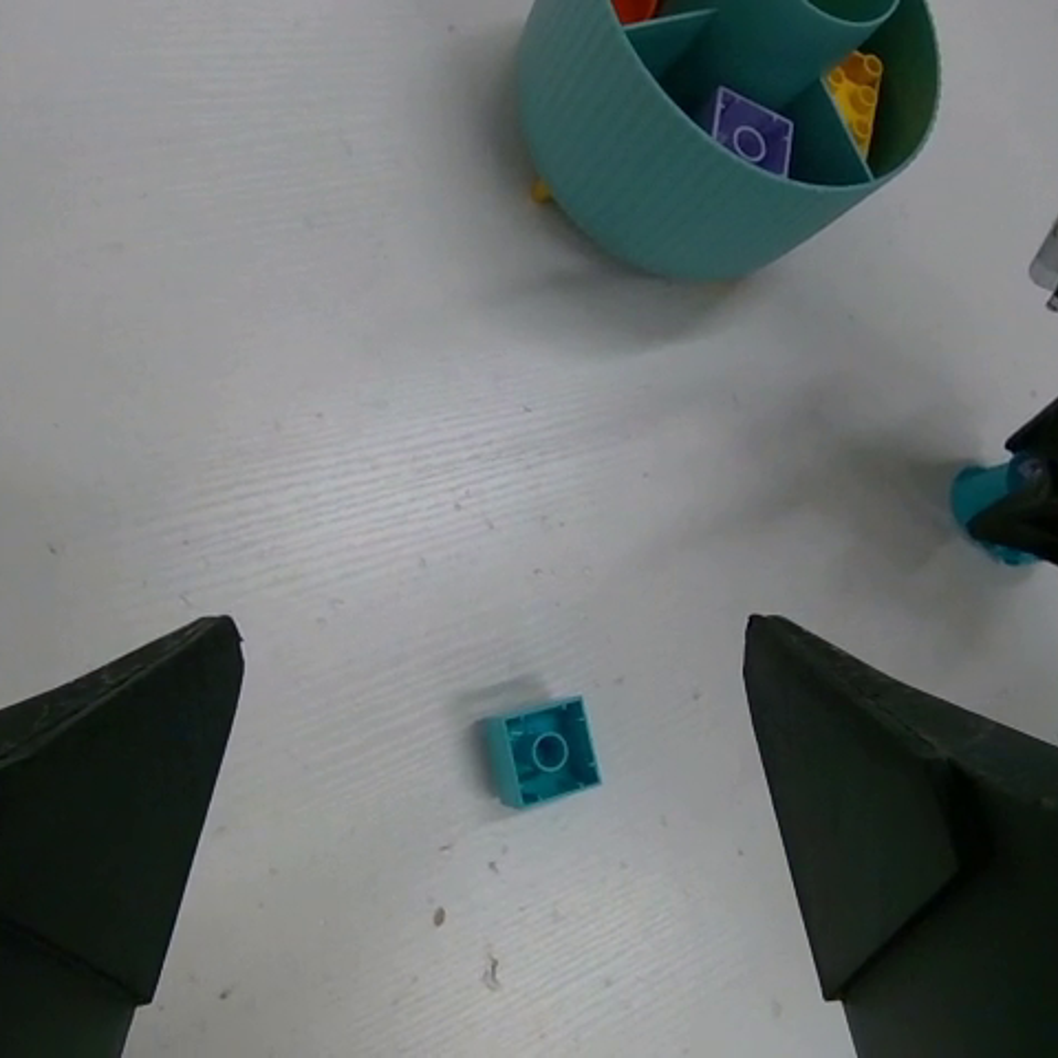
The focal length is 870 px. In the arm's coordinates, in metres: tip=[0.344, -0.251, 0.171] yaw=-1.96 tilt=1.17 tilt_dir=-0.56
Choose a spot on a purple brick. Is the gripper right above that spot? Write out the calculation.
Purple brick: pixel (746, 126)
Going straight down, the gripper lands at: (333, 697)
Gap right in the image ~ 0.121 m
Gap up in the image ~ 0.193 m
Image right, in the arm's axes = (cos(yaw), sin(yaw)) = (cos(-1.96), sin(-1.96)) = (-0.379, -0.925)
Image up, in the arm's axes = (-sin(yaw), cos(yaw)) = (0.925, -0.379)
Move = gap right * image right + gap up * image up = 0.121 * (-0.379, -0.925) + 0.193 * (0.925, -0.379) = (0.133, -0.185) m
New position = tip + move = (0.344, -0.251) + (0.133, -0.185) = (0.477, -0.436) m
Distance to move = sqrt(0.133**2 + (-0.185)**2) = 0.228 m
Lined up (within 0.02 m)? 0.228 >= 0.02, so no
